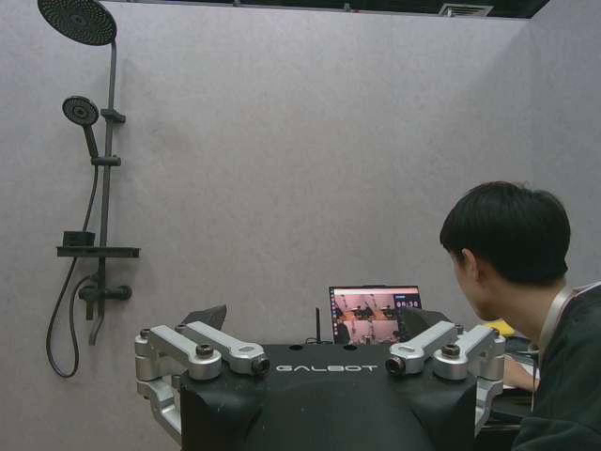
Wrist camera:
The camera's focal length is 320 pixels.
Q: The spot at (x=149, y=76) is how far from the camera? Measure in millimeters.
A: approx. 1396 mm
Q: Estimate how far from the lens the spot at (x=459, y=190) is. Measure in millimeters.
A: approx. 1501 mm
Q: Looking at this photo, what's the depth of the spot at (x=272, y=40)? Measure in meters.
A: approx. 1.457 m
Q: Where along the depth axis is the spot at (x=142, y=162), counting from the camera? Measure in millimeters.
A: approx. 1368 mm
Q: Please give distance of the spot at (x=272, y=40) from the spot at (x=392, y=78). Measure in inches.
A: approx. 22.7 in
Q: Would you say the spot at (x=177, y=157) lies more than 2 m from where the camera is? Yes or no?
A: no
